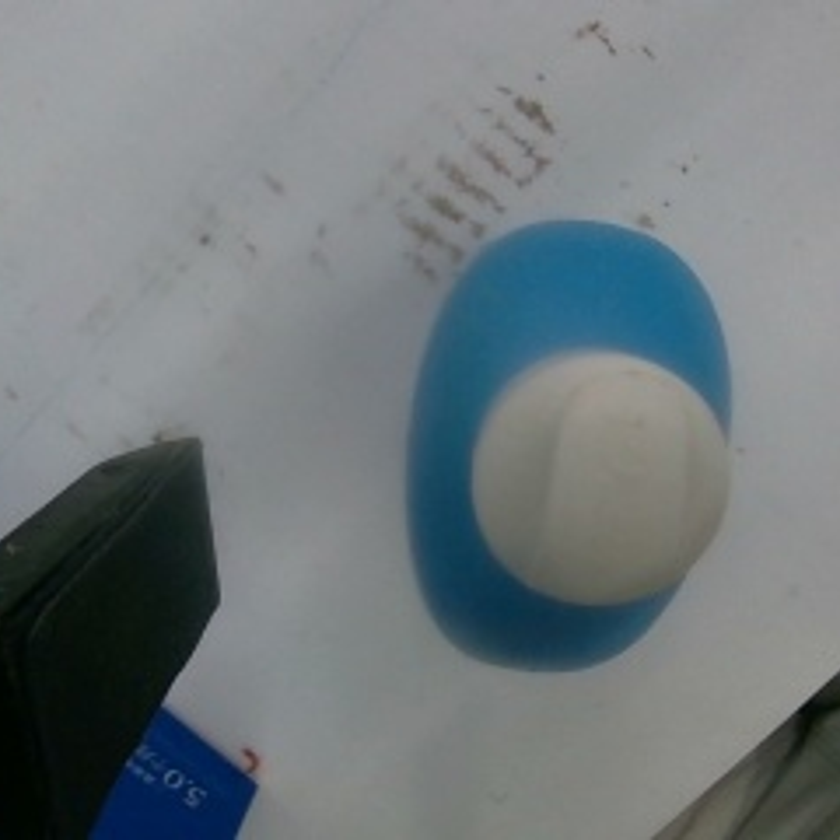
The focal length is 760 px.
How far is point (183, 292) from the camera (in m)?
0.275
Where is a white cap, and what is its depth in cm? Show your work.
Position in the image: (603, 446)
Edge pixels: (474, 479), (726, 479)
Size in the image = 726 - 474 = 252 px
Real size ≈ 3.0 cm
Depth = focal length × real size / size in the image = 760 × 3.0 / 252 = 9.0 cm
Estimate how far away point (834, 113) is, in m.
0.267
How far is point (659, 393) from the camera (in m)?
0.083
